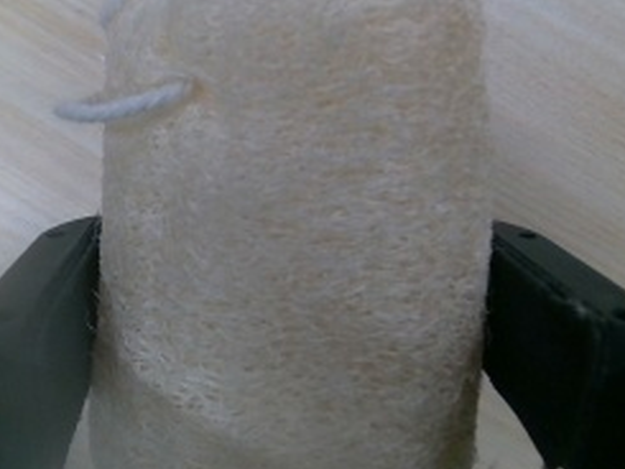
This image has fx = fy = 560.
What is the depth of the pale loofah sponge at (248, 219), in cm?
7.6
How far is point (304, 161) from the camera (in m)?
0.068
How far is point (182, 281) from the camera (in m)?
0.073
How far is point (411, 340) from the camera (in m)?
0.072
